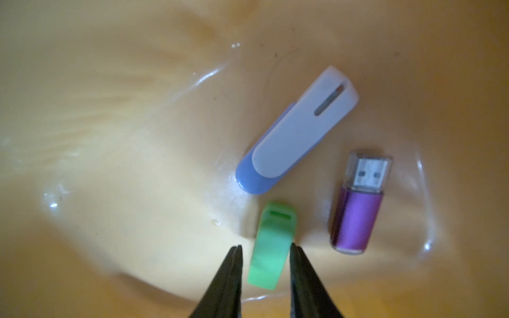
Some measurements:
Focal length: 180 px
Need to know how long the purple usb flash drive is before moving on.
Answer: 1.8 in
